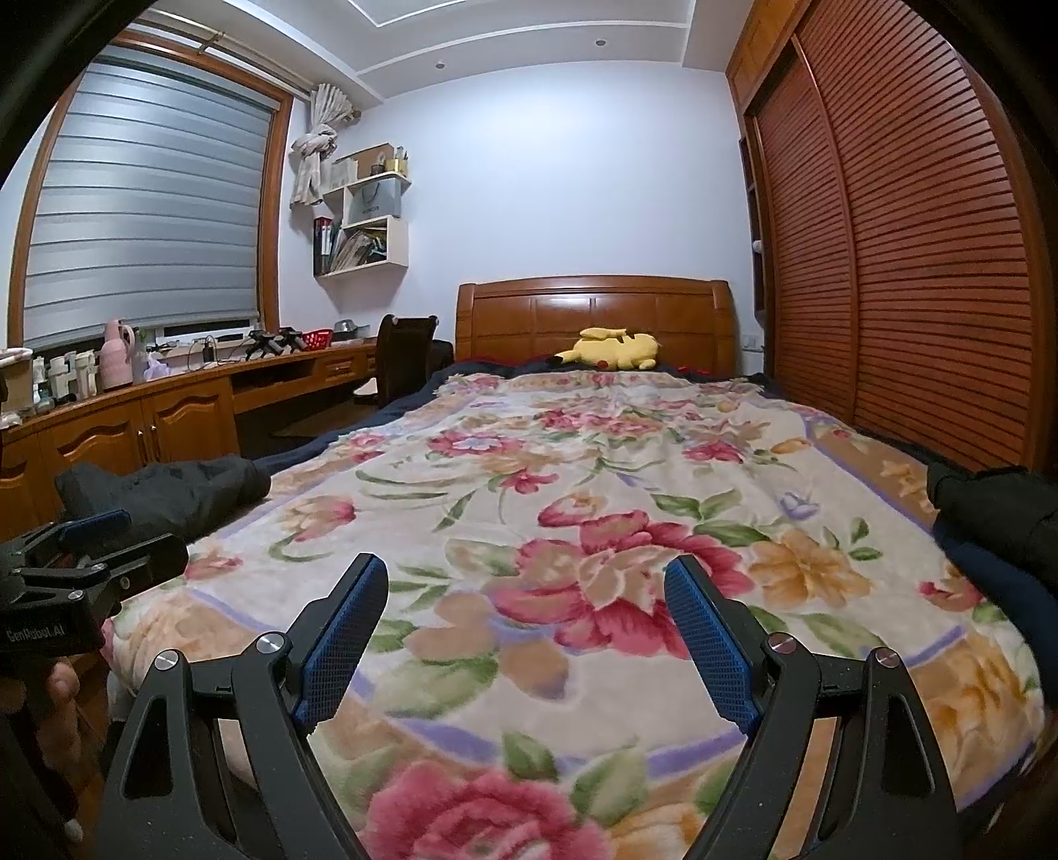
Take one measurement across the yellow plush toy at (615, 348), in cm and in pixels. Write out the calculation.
Actual size ≈ 37.0 cm
Edges: (573, 347), (657, 350)
Apparent size = √((657 - 573)² + (350 - 347)²) = 84 px
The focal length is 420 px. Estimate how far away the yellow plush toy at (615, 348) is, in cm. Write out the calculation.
Depth = focal length · actual size / apparent size = 420 · 37.0 / 84 = 185.0 cm
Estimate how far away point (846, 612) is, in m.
0.26
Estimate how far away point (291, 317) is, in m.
1.90
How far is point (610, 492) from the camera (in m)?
0.54
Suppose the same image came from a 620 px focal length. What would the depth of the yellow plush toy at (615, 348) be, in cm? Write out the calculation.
Depth = focal length · actual size / apparent size = 620 · 37.0 / 84 = 273.1 cm
